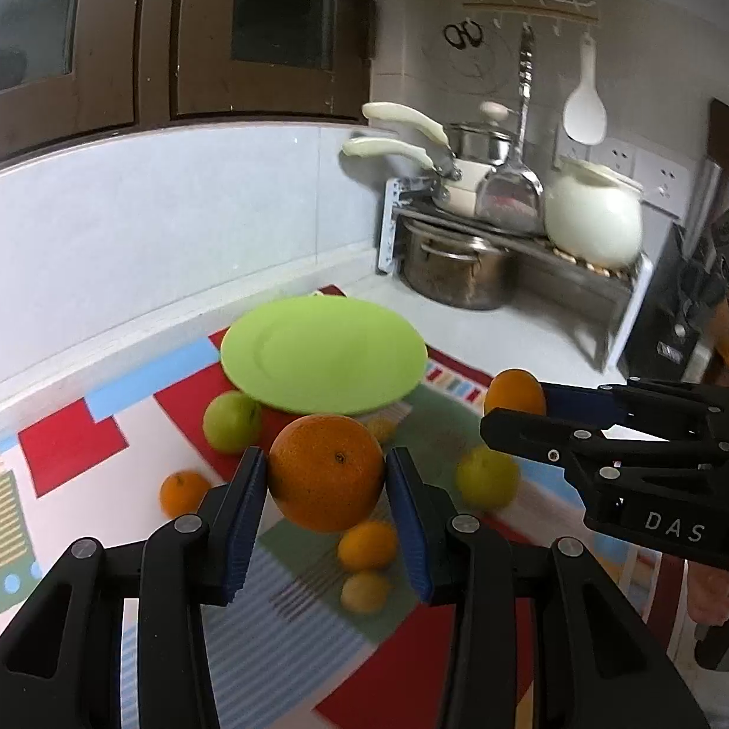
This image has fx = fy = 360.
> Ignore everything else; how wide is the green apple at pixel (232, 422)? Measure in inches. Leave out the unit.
1.8
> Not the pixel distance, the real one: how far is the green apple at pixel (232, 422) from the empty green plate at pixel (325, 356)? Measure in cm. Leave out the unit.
15.6
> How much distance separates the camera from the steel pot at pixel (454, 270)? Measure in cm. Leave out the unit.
47.9
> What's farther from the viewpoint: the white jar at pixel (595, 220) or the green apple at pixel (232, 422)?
white jar
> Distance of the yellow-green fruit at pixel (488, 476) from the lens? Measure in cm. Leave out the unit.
22.2
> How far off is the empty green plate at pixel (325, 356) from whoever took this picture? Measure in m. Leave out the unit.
0.393
